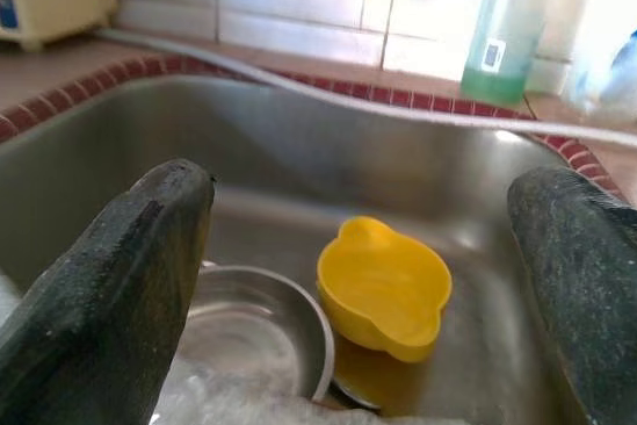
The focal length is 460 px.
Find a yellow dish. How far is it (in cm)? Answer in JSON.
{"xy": [383, 285], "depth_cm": 40.8}
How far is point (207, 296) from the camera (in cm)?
38.9
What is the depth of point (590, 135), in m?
0.387
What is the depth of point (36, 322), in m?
0.056
